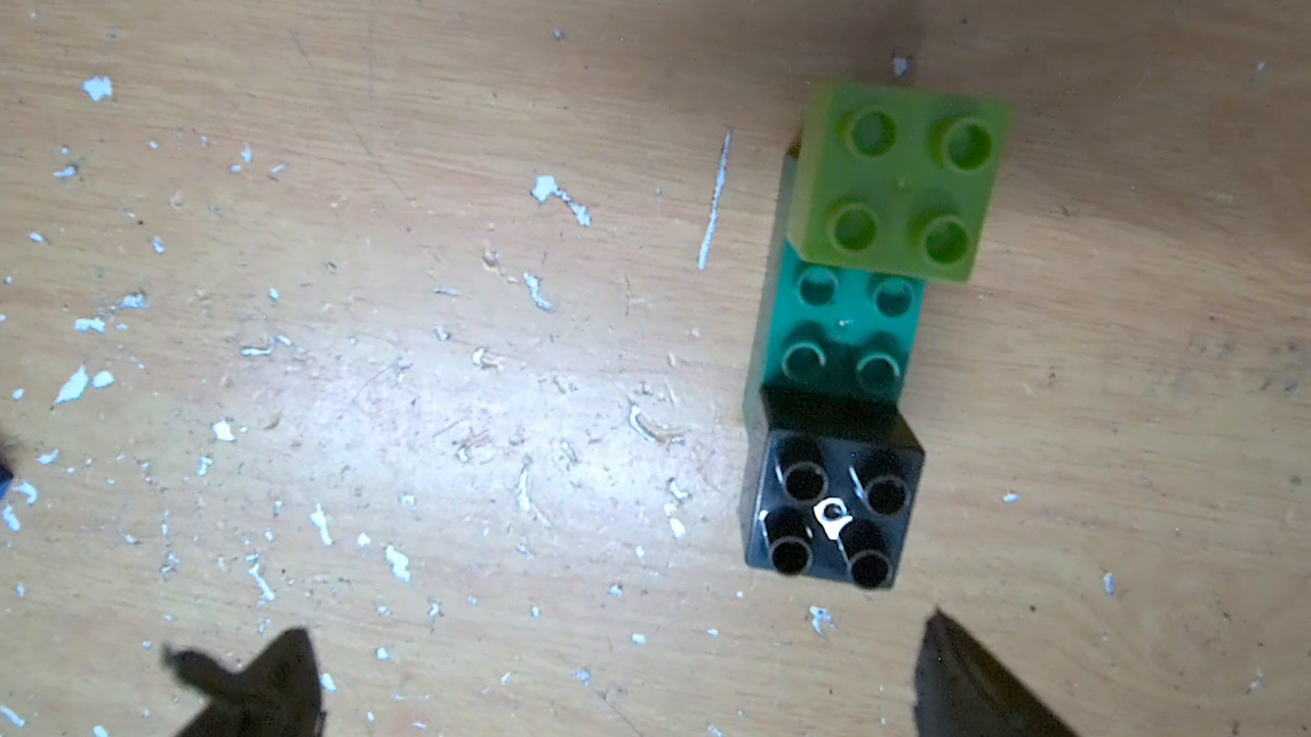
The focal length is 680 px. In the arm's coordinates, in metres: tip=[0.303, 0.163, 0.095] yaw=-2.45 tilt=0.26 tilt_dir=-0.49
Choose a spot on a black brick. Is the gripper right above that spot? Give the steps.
Black brick: at (832, 502)
Spot straight below the gripper: (638, 401)
Error right in the picture ≈ 0.041 m
Error up in the picture ≈ -0.002 m
Picture right, in the arm's axes = (cos(yaw), sin(yaw)) = (cos(-2.45), sin(-2.45)) = (-0.770, -0.638)
Picture up, in the arm's axes = (-sin(yaw), cos(yaw)) = (0.638, -0.770)
Move = error right × picture right + error up × picture up = 0.041 × (-0.770, -0.638) + (-0.002) × (0.638, -0.770) = (-0.033, -0.025) m
Target = tip + move = (0.303, 0.163) + (-0.033, -0.025) = (0.270, 0.138) m
Distance to move = √((-0.033)² + (-0.025)²) = 0.041 m
Lined up (within 0.02 m)? 0.041 ≥ 0.02, so no
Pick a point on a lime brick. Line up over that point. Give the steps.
Lime brick: at (899, 179)
Spot straight below the gripper: (638, 401)
Error right in the picture ≈ 0.048 m
Error up in the picture ≈ 0.059 m
Picture right, in the arm's axes = (cos(yaw), sin(yaw)) = (cos(-2.45), sin(-2.45)) = (-0.770, -0.638)
Picture up, in the arm's axes = (-sin(yaw), cos(yaw)) = (0.638, -0.770)
Move = error right × picture right + error up × picture up = 0.048 × (-0.770, -0.638) + 0.059 × (0.638, -0.770) = (0.001, -0.076) m
Target = tip + move = (0.303, 0.163) + (0.001, -0.076) = (0.304, 0.087) m
Distance to move = √(0.001² + (-0.076)²) = 0.076 m
Lined up before moving (within 0.02 m)? 0.076 ≥ 0.02, so no
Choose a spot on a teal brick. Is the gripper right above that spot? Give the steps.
Teal brick: at (846, 327)
Spot straight below the gripper: (638, 401)
Error right in the picture ≈ 0.045 m
Error up in the picture ≈ 0.028 m
Picture right, in the arm's axes = (cos(yaw), sin(yaw)) = (cos(-2.45), sin(-2.45)) = (-0.770, -0.638)
Picture up, in the arm's axes = (-sin(yaw), cos(yaw)) = (0.638, -0.770)
Move = error right × picture right + error up × picture up = 0.045 × (-0.770, -0.638) + 0.028 × (0.638, -0.770) = (-0.017, -0.050) m
Target = tip + move = (0.303, 0.163) + (-0.017, -0.050) = (0.286, 0.113) m
Distance to move = √((-0.017)² + (-0.050)²) = 0.053 m
Lined up (within 0.02 m)? 0.053 ≥ 0.02, so no
